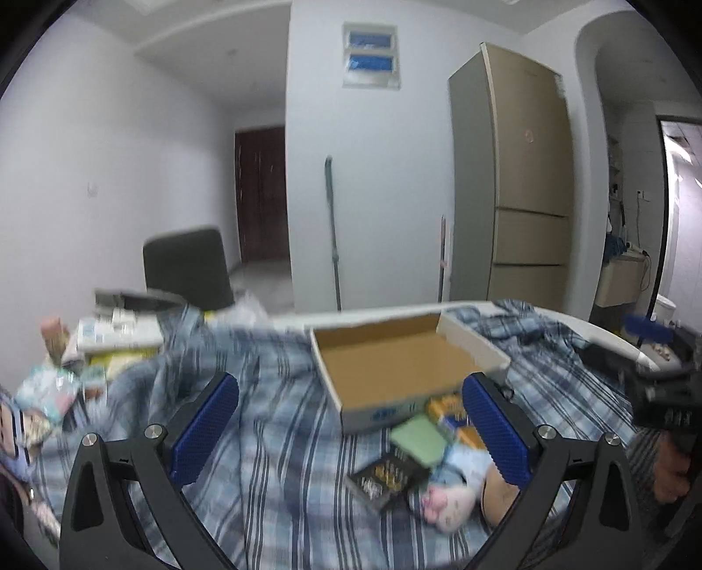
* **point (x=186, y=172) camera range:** 2215 millimeters
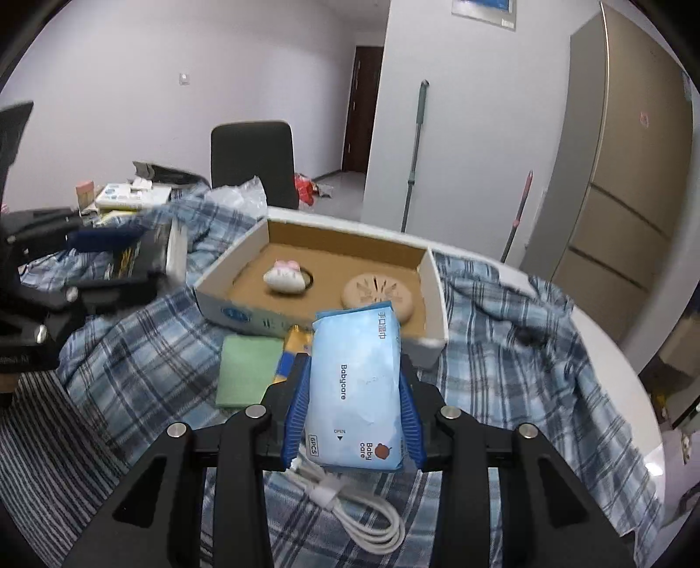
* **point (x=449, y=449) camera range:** 64 millimeters
